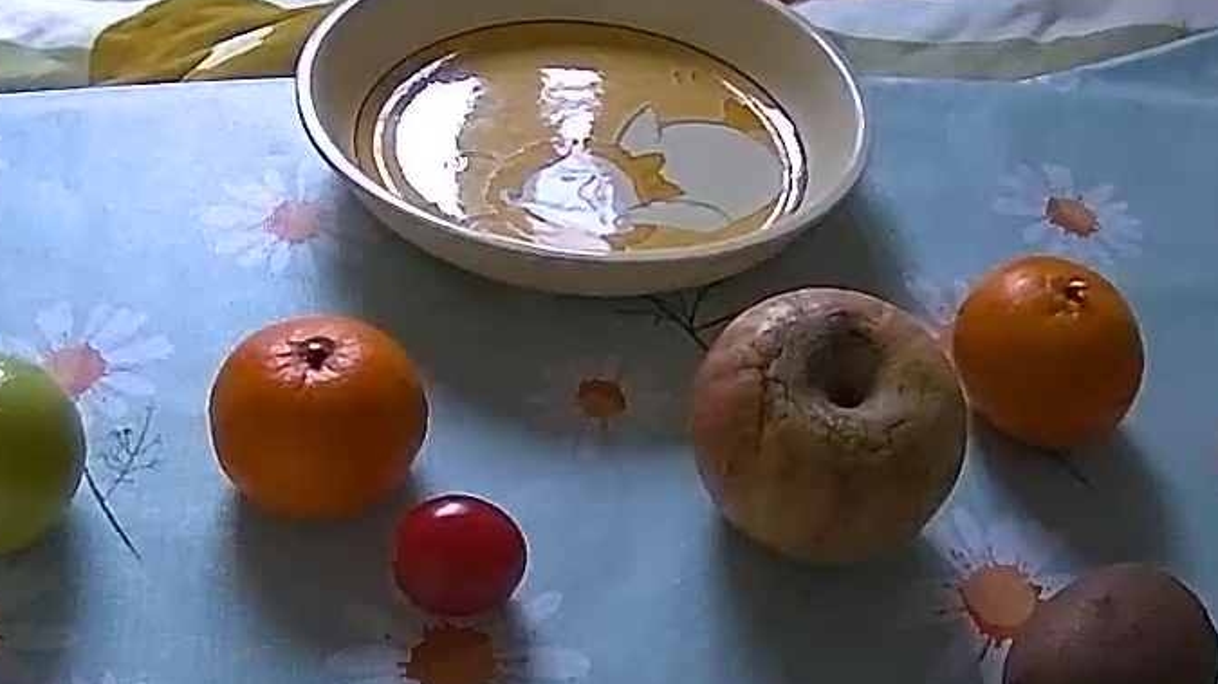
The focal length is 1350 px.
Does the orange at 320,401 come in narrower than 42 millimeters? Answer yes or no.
no
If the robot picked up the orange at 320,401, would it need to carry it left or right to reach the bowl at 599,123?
right
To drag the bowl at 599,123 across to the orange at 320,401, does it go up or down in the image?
down
